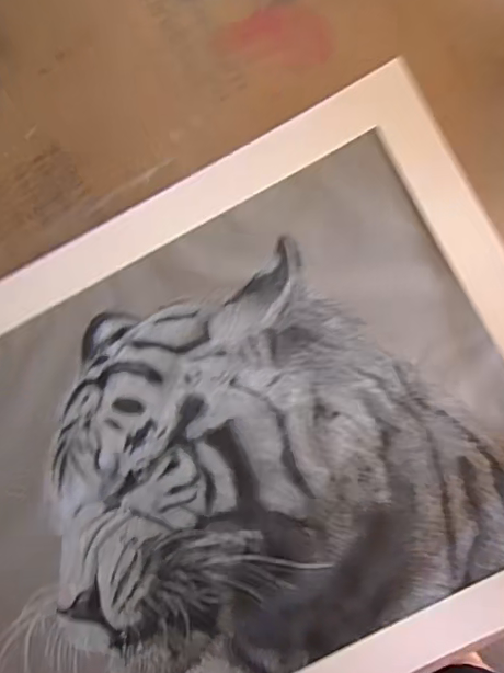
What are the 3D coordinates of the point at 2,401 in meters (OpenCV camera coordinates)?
(-0.271, 0.077, 0.671)

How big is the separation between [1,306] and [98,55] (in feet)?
0.99

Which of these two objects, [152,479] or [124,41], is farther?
[124,41]

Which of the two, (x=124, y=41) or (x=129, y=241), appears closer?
(x=129, y=241)

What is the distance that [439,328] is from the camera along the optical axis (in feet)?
2.16

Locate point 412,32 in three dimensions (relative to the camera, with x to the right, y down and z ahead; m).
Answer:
(0.168, -0.304, 0.746)

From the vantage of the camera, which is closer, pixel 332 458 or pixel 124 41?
pixel 332 458

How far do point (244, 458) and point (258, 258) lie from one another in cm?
21.3

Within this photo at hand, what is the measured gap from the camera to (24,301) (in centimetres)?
68.2

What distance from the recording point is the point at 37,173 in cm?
74.0

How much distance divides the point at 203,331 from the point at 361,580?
0.31 meters

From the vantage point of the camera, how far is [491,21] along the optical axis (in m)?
0.74

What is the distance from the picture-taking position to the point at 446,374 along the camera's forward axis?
65.1 cm

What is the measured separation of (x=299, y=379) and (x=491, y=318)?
0.20m

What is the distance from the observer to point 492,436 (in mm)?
633

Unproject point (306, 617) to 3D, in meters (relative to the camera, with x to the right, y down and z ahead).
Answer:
(0.056, 0.290, 0.594)

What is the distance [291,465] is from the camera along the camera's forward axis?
2.101 feet

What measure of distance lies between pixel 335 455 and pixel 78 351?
0.30 meters

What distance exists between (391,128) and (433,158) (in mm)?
53

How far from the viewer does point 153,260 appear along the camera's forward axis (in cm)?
69.2

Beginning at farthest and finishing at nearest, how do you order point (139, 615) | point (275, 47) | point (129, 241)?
point (275, 47), point (129, 241), point (139, 615)

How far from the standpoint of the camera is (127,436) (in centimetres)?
65.2

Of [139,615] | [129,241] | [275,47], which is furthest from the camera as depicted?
[275,47]
